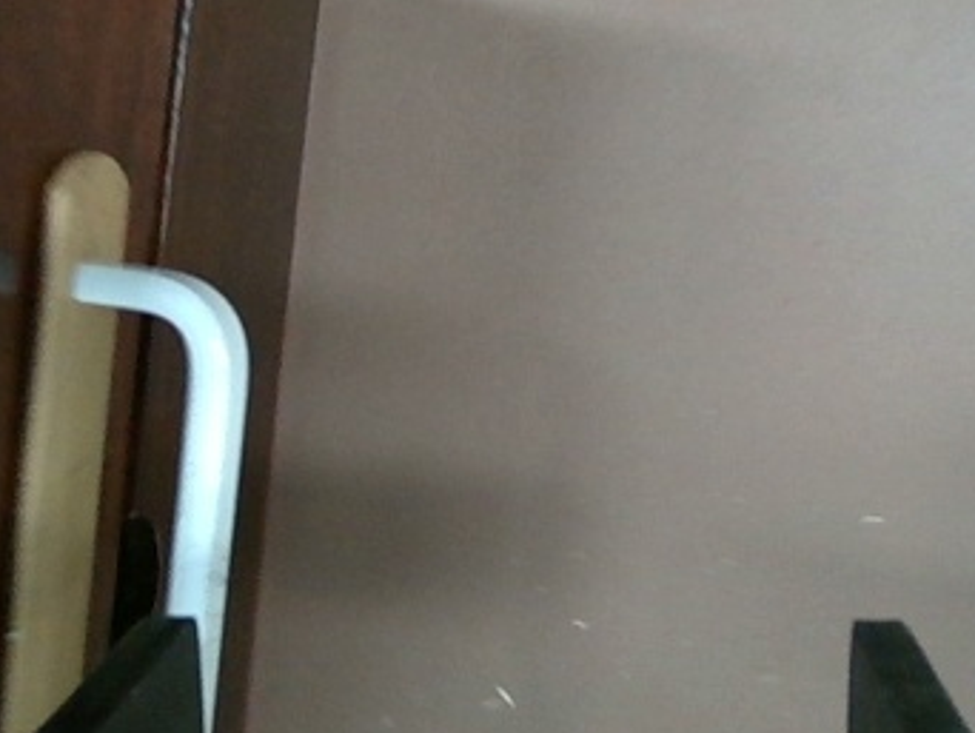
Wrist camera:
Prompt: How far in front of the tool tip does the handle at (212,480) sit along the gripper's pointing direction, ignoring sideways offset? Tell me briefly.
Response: Around 2 in forward.

